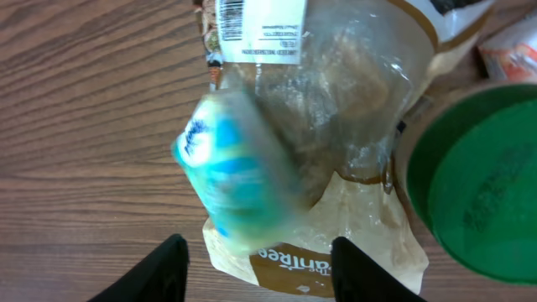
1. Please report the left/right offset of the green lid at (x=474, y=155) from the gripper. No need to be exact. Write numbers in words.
right sixty-six millimetres
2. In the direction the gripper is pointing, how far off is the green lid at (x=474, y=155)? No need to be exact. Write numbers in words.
five millimetres
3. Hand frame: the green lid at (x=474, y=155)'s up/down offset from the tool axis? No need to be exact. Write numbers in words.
up thirty-four millimetres
